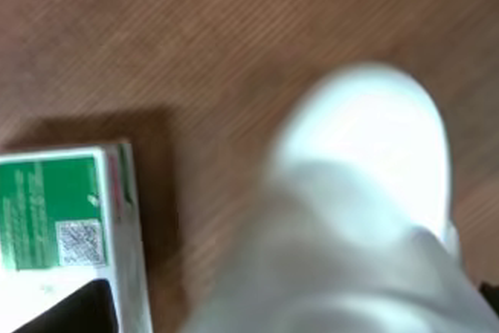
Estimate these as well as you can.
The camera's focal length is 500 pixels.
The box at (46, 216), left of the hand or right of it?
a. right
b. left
b
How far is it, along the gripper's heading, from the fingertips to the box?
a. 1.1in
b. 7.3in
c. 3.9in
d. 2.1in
d
